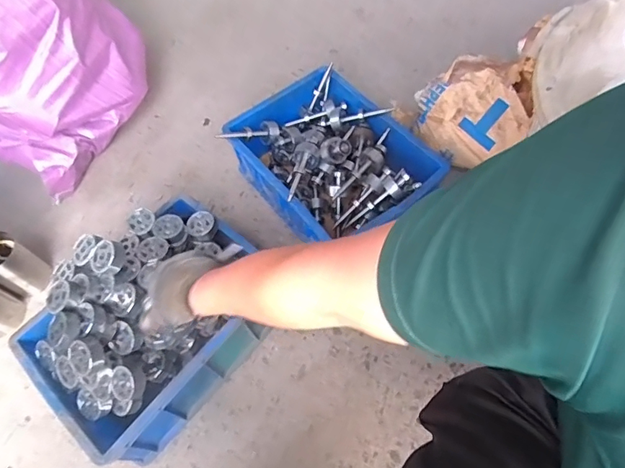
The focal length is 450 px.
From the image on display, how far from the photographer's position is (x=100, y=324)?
2.192 feet

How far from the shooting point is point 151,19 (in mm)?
1502

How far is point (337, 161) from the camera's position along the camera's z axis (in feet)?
2.944

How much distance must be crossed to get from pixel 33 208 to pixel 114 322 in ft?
1.936

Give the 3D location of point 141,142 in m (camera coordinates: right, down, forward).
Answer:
(-0.441, -0.238, 1.175)

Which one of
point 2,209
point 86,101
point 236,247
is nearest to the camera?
point 236,247

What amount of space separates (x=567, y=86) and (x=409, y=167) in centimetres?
34.0

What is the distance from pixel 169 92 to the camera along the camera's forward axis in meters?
1.271

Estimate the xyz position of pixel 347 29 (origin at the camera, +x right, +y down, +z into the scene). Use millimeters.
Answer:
(102, -585, 1290)

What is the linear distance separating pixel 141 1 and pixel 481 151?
1.313 metres

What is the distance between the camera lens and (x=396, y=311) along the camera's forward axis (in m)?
0.308

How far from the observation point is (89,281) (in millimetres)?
697

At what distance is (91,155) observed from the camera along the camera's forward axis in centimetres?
110.7

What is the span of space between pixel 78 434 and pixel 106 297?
21.0 centimetres

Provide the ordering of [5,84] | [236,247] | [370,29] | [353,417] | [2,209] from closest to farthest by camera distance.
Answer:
[236,247] → [353,417] → [5,84] → [2,209] → [370,29]

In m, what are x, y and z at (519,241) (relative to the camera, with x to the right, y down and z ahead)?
(0.095, 0.003, 0.206)

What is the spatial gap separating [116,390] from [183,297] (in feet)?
0.637

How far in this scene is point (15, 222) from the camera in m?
1.089

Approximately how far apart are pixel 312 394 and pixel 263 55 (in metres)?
0.915

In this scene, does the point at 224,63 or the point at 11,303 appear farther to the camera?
the point at 224,63

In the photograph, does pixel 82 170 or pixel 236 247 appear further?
pixel 82 170

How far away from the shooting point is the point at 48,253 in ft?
3.356

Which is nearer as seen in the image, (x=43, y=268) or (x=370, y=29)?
(x=43, y=268)
